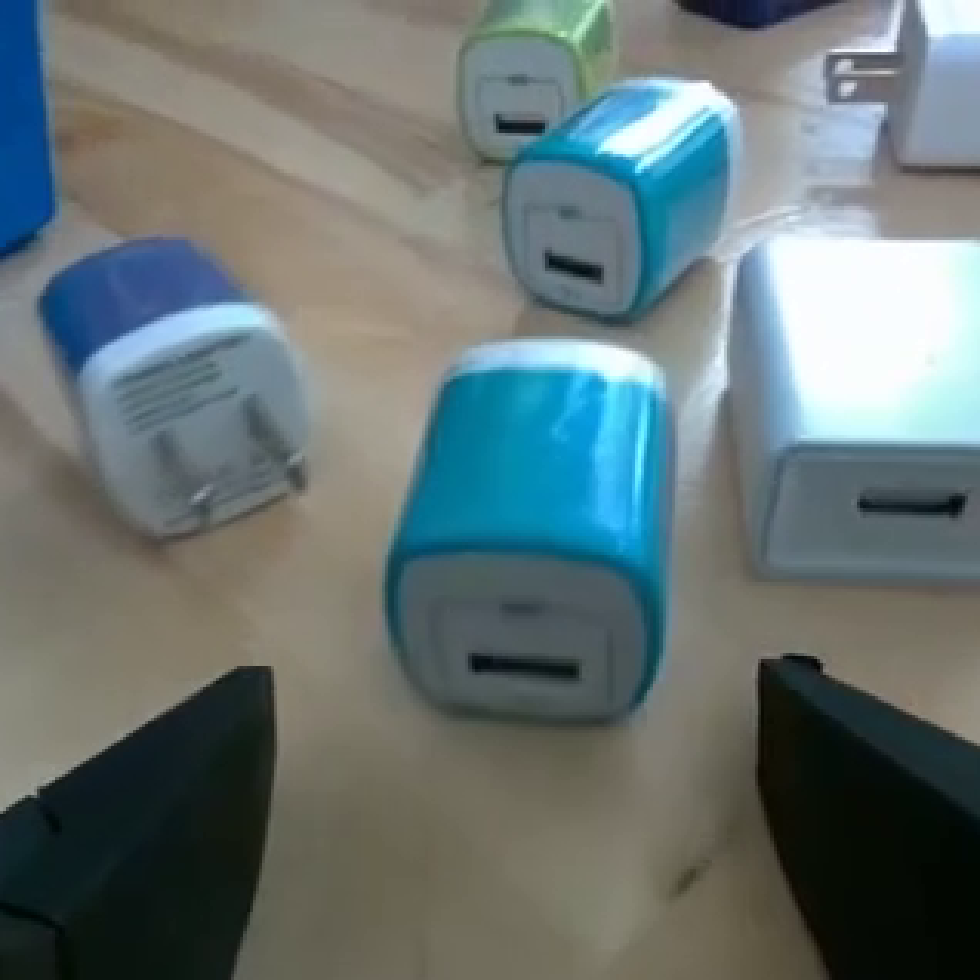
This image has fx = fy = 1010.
Prompt: Quick one: in the image, is the purple-topped block at pixel <174, 368> right of the white block at pixel <898, 402> or left of it?
(A) right
(B) left
Response: B

Prompt: The purple-topped block at pixel <174, 368>: which way does the teal block at pixel <525, 528> have to move to get there, right or left?
(A) left
(B) right
Response: A

Prompt: Would you say the teal block at pixel <525, 528> is narrower than 6.1 centimeters?
(A) No
(B) Yes
Response: B

Prompt: If the robot picked up the purple-topped block at pixel <174, 368> and carried it over to the teal block at pixel <525, 528>, would it move up or down in the image?
(A) down
(B) up
Response: A

